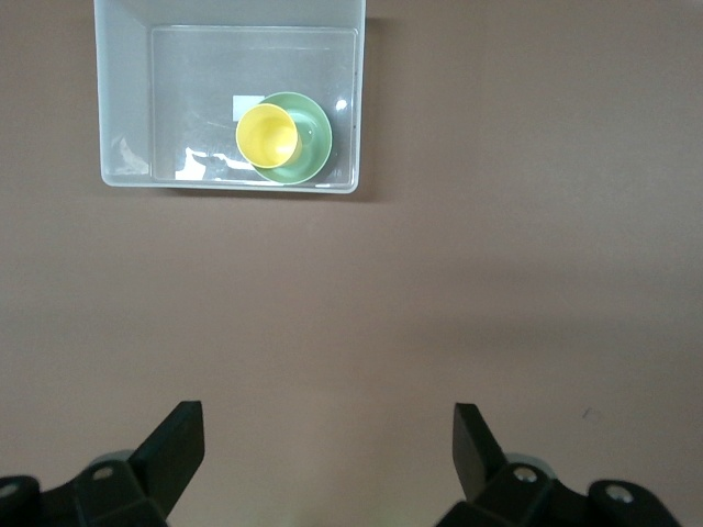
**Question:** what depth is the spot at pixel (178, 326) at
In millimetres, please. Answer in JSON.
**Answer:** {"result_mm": 650}

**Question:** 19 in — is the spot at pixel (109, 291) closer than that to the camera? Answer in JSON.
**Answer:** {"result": false}

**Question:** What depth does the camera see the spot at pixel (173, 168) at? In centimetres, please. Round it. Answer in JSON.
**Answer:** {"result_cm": 62}

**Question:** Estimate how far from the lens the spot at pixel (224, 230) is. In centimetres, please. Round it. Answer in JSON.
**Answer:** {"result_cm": 63}

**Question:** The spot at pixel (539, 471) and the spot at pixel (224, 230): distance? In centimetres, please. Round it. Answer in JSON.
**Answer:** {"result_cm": 58}

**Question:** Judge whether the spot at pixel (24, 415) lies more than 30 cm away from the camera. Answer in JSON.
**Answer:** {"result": true}

